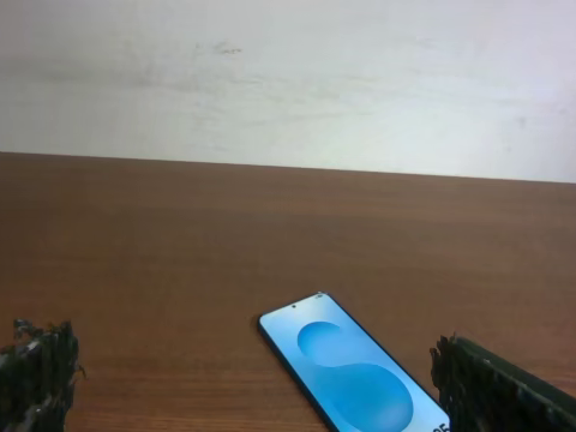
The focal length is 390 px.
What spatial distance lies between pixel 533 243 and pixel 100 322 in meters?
0.497

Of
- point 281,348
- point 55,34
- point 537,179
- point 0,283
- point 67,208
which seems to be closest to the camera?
point 281,348

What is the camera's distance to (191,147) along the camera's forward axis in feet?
1.991

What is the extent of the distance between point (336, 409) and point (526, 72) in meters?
0.557

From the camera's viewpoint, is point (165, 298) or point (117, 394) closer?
point (117, 394)

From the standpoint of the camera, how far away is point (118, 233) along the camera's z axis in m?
0.429

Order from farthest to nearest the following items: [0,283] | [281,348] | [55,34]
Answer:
[55,34] → [0,283] → [281,348]

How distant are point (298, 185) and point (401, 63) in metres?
0.228

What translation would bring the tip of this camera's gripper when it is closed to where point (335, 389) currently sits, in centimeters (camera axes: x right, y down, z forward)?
(4.1, 9.1, 18.7)

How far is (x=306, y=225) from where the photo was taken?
48.4 cm

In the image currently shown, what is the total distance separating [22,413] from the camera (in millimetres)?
74

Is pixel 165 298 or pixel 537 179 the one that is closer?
pixel 165 298

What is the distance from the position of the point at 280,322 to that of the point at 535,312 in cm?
24.8

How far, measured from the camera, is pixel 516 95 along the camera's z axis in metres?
0.597

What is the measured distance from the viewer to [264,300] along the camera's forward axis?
36.0cm

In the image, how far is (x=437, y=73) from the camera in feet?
1.889

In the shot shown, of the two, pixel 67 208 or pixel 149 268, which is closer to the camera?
pixel 149 268

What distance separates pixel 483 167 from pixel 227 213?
1.415 ft

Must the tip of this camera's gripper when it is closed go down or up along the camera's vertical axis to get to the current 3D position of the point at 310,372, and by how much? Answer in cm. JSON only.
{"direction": "down", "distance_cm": 8.3}

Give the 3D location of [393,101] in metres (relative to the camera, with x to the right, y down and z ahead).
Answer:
(0.156, -0.171, 0.592)

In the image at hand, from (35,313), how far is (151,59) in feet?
1.251

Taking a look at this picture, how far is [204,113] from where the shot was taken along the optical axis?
583 mm

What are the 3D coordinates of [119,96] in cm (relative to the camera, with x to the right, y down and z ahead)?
(-25.1, -17.7, 56.2)

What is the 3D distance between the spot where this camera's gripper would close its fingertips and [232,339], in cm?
23.5

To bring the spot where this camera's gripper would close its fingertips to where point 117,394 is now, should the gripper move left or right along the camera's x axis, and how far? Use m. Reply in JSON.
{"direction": "left", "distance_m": 0.112}

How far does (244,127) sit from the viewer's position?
59.7cm

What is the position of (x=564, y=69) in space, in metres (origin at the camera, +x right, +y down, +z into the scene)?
(0.398, -0.212, 0.582)
